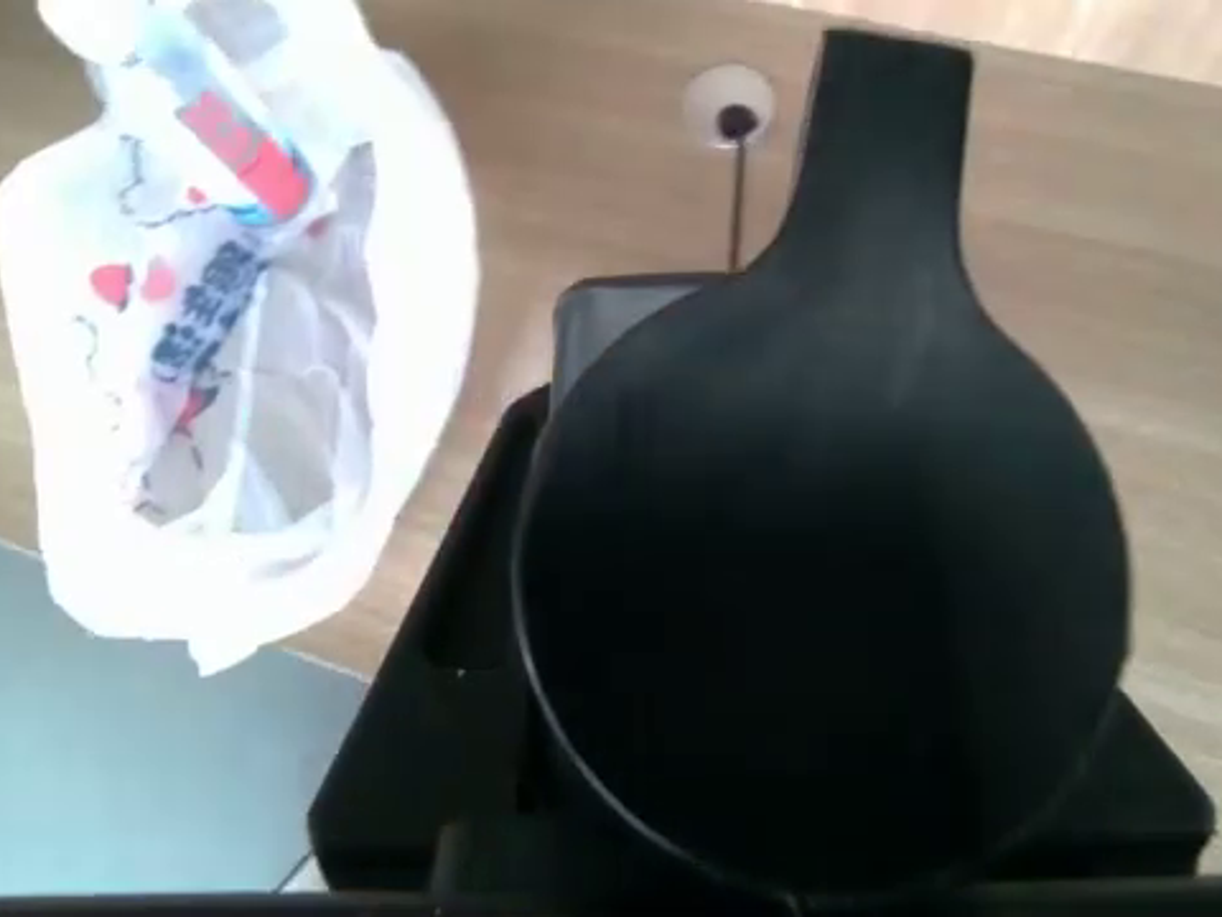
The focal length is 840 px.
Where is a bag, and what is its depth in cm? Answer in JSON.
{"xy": [230, 357], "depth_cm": 51.5}
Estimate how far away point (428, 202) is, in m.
0.411
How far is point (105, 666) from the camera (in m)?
1.214
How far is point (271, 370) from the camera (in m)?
0.507
